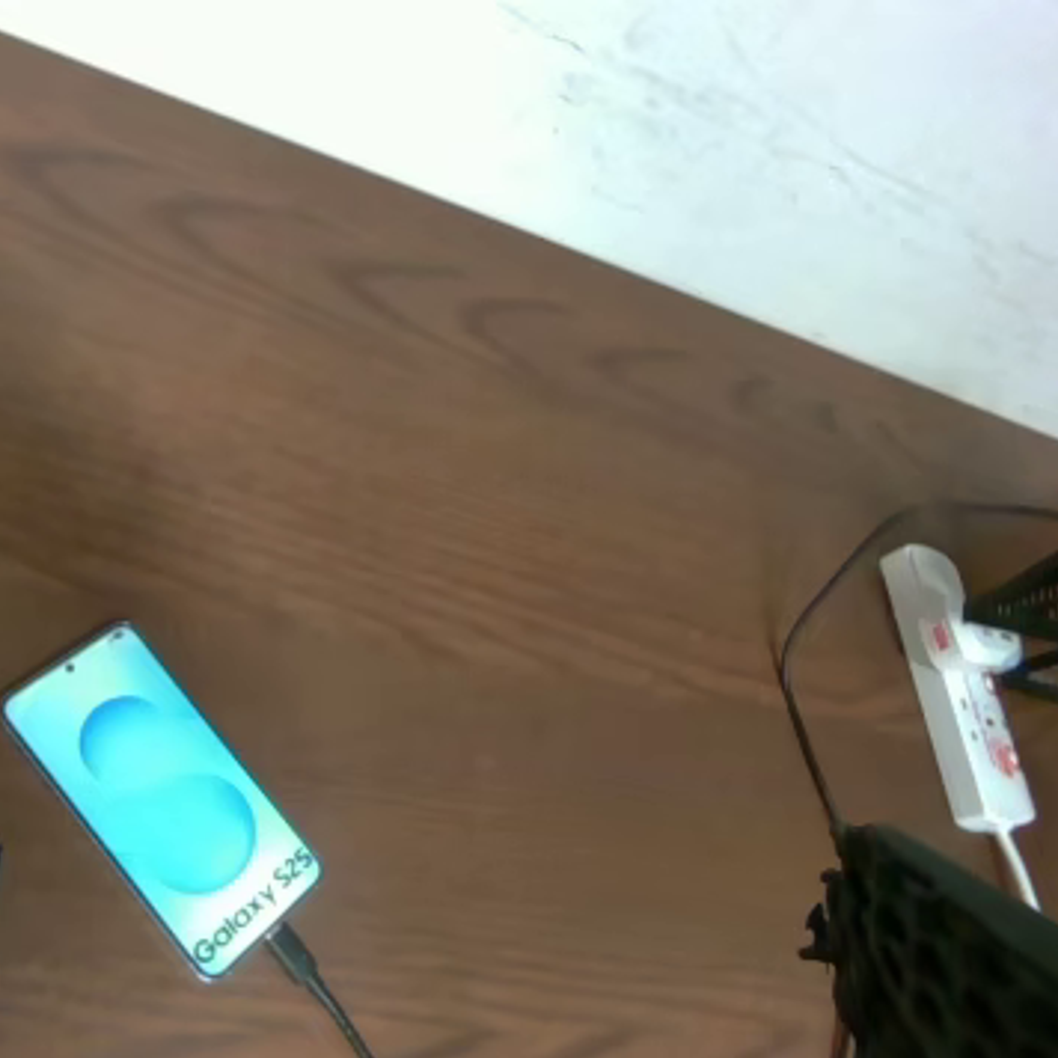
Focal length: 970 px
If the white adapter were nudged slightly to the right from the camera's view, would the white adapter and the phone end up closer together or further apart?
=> further apart
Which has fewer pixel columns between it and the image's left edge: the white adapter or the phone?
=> the phone
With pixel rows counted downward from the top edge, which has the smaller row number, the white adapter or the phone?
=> the white adapter
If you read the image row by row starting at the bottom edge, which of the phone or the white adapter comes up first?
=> the phone
